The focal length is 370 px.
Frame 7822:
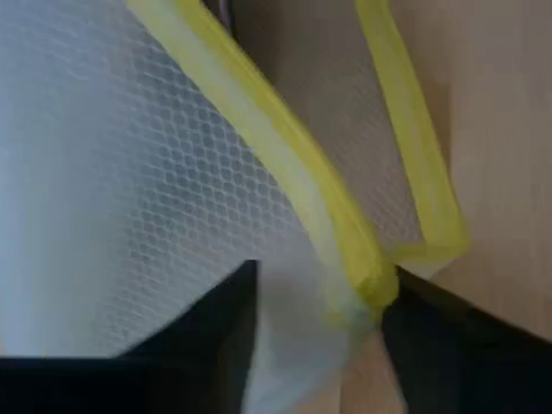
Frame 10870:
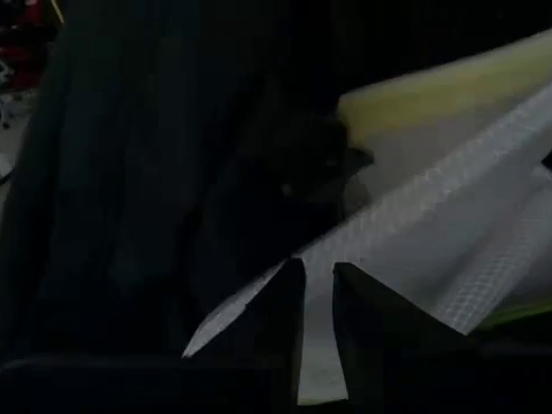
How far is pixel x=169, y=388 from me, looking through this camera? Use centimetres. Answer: 3.5 cm
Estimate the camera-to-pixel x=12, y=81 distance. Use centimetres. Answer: 378.3 cm
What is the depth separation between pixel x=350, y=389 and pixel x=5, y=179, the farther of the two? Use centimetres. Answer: 316.1 cm
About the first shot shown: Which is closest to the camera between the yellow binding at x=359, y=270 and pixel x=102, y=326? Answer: the yellow binding at x=359, y=270
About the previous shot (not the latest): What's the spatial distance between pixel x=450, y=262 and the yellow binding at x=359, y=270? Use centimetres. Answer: 8.1 cm
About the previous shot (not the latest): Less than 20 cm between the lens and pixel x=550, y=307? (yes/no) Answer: yes
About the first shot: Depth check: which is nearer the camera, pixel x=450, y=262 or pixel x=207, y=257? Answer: pixel x=207, y=257
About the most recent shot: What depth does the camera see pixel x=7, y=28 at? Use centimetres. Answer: 250.3 cm
